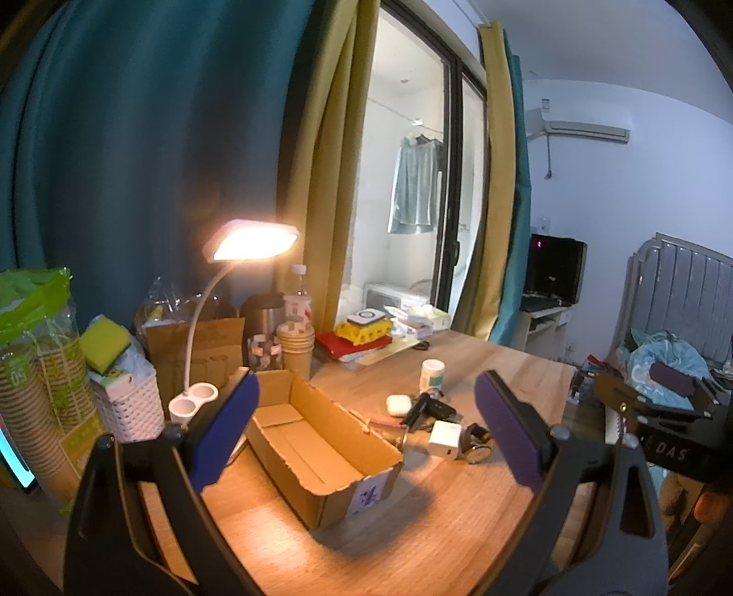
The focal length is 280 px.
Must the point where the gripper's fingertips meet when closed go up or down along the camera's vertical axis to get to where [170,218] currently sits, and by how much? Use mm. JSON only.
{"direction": "up", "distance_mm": 167}

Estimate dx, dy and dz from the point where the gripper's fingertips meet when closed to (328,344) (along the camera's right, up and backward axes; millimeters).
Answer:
(-85, -80, -526)

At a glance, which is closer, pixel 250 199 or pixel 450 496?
pixel 450 496

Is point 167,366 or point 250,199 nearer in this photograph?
point 167,366

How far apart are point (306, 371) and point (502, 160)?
1324 millimetres

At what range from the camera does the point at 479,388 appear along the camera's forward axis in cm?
10.3

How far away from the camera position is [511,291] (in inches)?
47.10

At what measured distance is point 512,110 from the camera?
3.634 feet

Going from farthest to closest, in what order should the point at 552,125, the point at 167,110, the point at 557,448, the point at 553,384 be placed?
the point at 552,125 → the point at 553,384 → the point at 167,110 → the point at 557,448

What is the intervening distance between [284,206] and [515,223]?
44.24 inches

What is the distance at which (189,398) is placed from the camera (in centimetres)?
31.9

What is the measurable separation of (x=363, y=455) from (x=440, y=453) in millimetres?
121

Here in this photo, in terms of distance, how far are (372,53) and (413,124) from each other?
0.96 meters

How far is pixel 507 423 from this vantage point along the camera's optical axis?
3.17 inches

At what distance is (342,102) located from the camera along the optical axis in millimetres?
547

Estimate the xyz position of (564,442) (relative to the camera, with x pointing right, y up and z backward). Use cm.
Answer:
(6.0, -4.4, -6.0)

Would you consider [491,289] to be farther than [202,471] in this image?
Yes

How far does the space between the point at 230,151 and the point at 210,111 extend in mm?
96

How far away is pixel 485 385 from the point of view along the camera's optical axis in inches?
3.87

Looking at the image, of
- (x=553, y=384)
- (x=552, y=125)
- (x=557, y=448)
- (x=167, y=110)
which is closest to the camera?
(x=557, y=448)

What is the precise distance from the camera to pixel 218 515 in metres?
0.21

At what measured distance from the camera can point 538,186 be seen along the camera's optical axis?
189.3 cm

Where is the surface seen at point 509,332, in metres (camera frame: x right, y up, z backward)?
(0.692, -0.177, -1.208)

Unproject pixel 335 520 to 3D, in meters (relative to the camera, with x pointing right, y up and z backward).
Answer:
(-0.032, -0.243, -0.230)

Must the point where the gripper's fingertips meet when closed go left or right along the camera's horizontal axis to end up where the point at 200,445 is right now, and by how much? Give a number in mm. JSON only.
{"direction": "left", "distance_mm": 48}

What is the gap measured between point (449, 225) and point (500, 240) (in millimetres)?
266

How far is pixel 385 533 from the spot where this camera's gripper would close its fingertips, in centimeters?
24.7
